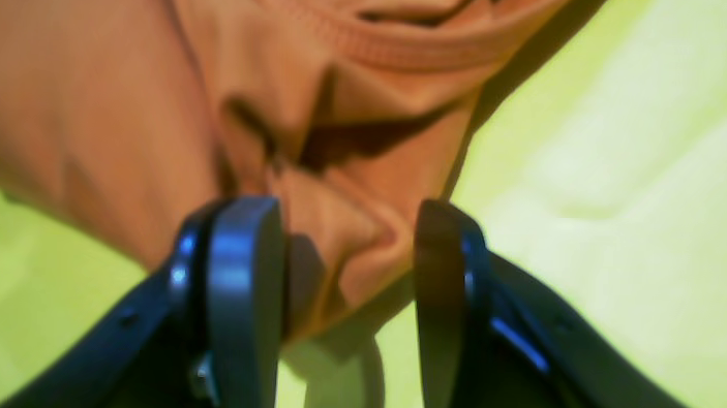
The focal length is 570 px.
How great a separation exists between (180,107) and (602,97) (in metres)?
0.130

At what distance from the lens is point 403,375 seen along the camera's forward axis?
0.171 metres

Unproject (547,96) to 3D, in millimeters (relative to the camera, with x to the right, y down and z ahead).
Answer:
(60, -34, 191)

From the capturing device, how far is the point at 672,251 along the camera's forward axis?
0.550ft

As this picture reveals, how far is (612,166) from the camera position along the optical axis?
0.180 meters

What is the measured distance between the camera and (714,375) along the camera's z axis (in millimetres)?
155

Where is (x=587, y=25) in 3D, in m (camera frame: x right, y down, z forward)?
(0.073, -0.057, 0.194)

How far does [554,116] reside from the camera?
18.9 cm

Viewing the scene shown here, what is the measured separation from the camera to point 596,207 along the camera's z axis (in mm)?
178

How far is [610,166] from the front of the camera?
18.0cm

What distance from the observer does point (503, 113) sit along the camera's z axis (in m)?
0.193

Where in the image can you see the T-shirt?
(90, 43)

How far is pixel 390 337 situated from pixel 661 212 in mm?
89
